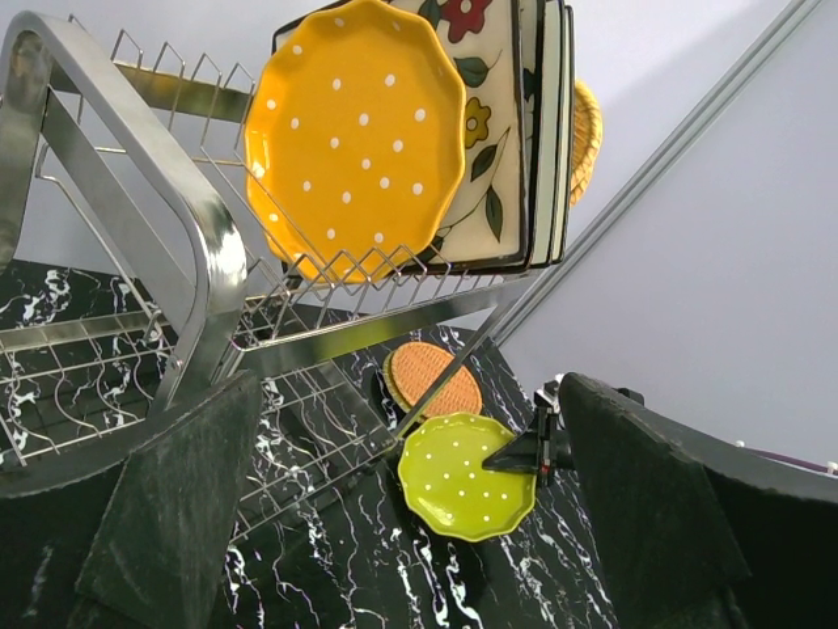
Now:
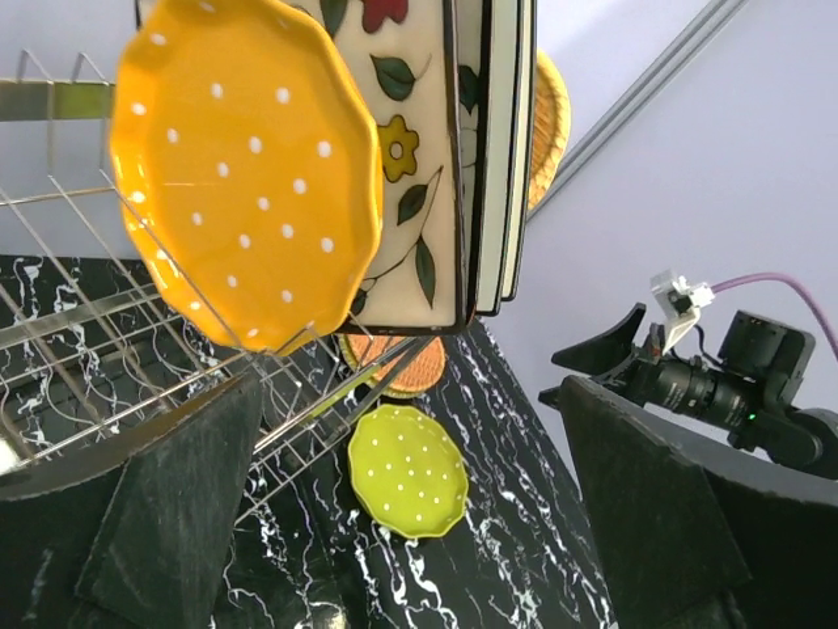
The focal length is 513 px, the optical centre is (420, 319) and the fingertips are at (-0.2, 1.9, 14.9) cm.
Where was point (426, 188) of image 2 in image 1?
[495, 147]
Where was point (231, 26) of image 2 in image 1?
[354, 36]
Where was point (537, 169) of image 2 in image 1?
[576, 167]
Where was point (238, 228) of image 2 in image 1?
[342, 187]
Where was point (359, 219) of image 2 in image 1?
[445, 163]
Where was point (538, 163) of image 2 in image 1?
[577, 162]
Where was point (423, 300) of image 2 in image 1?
[491, 237]
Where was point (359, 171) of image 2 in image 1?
[448, 126]
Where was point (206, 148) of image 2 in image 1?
[321, 128]
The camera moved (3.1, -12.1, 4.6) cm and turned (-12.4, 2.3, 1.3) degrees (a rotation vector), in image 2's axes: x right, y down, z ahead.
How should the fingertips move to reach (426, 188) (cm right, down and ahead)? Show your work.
In image 1: (495, 147)
Lens distortion: small
Corrected for the turn = (495, 147) rotated by (12.4, -2.3, -1.3) degrees = (475, 11)
Disparity in y = 11 - 188 = -177 px
Pixels from centre = 11 - 319 = -308 px
Depth = (focal length * move down - pixels from centre * move ahead) / disparity = (513 * (-12.1) - (-308) * 4.6) / (-177) = (-6207.3 - (-1416.8)) / (-177) = -4790.5 / (-177) = 27.1 cm
Right of the camera = (x - centre x) * depth / focal length = (426 - 420) * 27.1 / 513 = 0.3 cm
Down from the camera = (y - centre y) * depth / focal length = (188 - 319) * 27.1 / 513 = -6.9 cm
From the fingertips = (right, down, depth) - fingertips = (0.3, -6.9, 27.1) - (-0.2, 1.9, 14.9) = (0.5, -8.8, 12.2) cm
Would the fingertips close on that exact spot? no
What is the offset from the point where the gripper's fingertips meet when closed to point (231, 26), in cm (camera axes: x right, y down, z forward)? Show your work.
In image 1: (354, 36)
Lens distortion: small
Corrected for the turn = (354, 36) rotated by (12.4, -2.3, -1.3) degrees = (311, -132)
Disparity in y = -132 - 26 = -158 px
Pixels from centre = -132 - 319 = -451 px
Depth = (focal length * move down - pixels from centre * move ahead) / disparity = (513 * (-12.1) - (-451) * 4.6) / (-158) = (-6207.3 - (-2074.6)) / (-158) = -4132.7 / (-158) = 26.2 cm
Right of the camera: about -9.8 cm
Down from the camera: about -15.2 cm
From the fingertips = (right, down, depth) - fingertips = (-9.8, -15.2, 26.2) - (-0.2, 1.9, 14.9) = (-9.6, -17.1, 11.3) cm
Would the fingertips close on that exact spot? no
